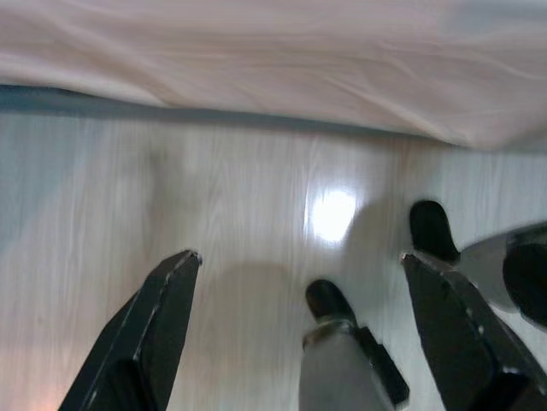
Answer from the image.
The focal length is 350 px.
**Out of point (250, 312) and point (433, 98), which is closer in?**
Point (433, 98).

**Point (534, 267) vs point (411, 146), which is nearer the lens?**
Point (534, 267).

**In this picture, how far from the camera is point (438, 38)?**
0.276 m.

